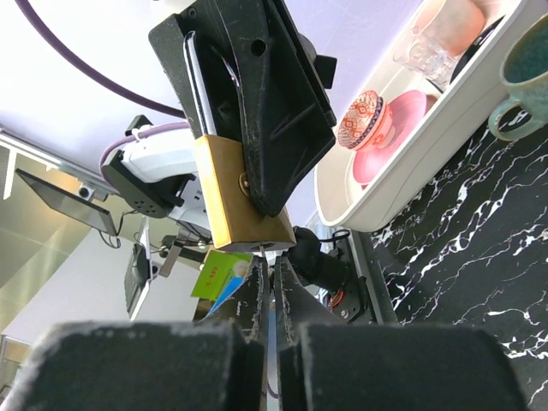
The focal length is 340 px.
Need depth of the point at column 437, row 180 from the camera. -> 20.6 inches
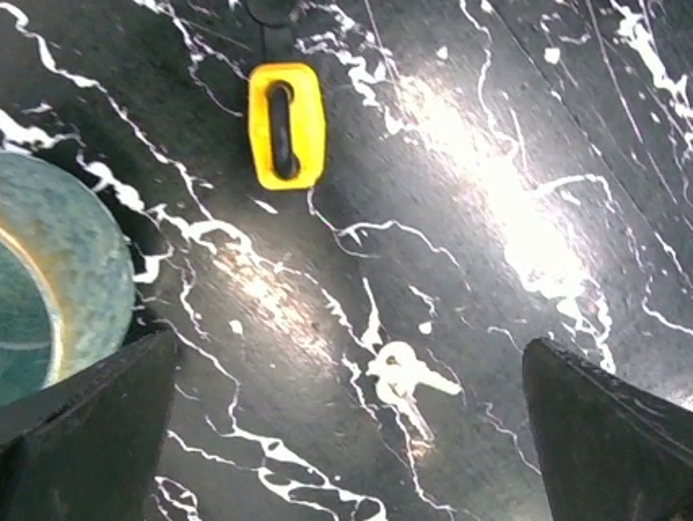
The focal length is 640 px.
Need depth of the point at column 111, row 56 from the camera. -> 10.6 inches
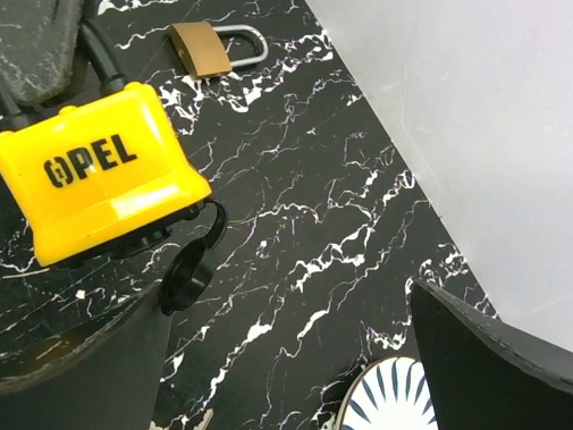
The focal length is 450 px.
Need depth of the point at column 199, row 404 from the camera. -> 13.9 inches
